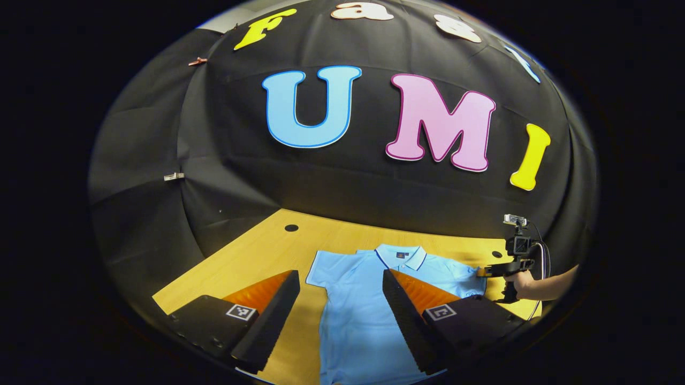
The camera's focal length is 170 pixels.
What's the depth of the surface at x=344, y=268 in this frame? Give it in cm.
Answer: 43.3 cm
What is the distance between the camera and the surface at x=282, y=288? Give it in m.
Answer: 0.110 m
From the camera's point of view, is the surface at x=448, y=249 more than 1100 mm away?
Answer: no
